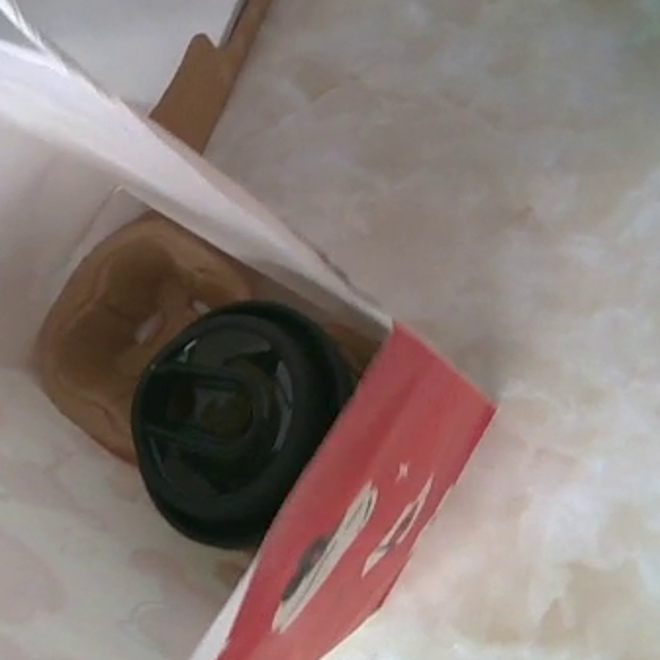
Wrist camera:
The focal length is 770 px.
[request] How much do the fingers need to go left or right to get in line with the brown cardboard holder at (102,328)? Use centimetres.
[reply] left: 11.4
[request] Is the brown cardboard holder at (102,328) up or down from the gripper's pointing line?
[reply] down
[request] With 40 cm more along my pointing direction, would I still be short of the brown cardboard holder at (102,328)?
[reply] no
